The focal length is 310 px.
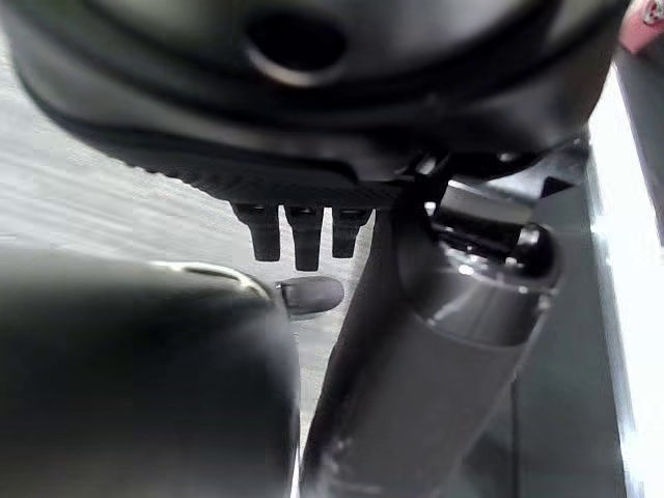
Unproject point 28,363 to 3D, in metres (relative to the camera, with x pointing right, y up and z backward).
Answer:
(-0.119, -0.038, -0.116)

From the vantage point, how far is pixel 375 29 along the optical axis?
1.68 inches

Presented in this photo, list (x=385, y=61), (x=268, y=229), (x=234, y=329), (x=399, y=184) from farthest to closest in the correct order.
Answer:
(x=234, y=329) > (x=268, y=229) > (x=399, y=184) > (x=385, y=61)

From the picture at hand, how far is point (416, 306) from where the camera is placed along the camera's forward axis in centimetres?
6.0

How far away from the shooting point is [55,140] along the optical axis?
1.790 ft

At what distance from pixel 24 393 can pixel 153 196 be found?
0.557 metres

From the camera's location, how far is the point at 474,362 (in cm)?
6.1

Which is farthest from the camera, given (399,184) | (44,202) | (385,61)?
(44,202)

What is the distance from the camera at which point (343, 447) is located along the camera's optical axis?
0.280ft

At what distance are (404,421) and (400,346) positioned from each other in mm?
22

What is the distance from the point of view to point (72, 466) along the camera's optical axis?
0.101m

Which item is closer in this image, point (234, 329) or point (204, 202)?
point (234, 329)

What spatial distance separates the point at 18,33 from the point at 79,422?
0.401 feet

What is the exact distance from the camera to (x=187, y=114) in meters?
0.053

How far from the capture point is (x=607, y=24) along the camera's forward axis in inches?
1.71

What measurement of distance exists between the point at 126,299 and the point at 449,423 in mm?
141

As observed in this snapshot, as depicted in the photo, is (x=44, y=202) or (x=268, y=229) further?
(x=44, y=202)

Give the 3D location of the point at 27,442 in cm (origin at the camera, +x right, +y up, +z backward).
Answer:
(-9.9, -5.6, -9.5)

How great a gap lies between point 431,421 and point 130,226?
0.632 metres

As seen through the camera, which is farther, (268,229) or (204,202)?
(204,202)

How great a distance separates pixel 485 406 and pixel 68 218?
681mm

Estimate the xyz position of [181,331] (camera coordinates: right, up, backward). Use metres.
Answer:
(-0.071, -0.030, -0.136)

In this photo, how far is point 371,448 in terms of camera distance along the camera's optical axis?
81mm
